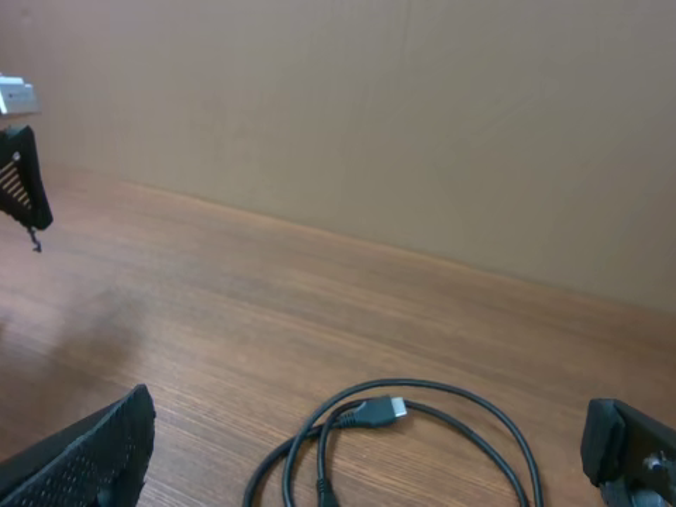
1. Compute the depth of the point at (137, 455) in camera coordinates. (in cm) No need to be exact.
about 9 cm
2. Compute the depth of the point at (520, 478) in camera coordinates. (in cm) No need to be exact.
about 31 cm
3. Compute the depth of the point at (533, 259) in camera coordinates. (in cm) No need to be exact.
about 59 cm
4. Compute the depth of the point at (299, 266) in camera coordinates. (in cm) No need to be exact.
about 58 cm
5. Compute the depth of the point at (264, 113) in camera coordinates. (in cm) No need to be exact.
about 67 cm
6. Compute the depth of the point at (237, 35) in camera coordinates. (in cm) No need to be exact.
about 64 cm
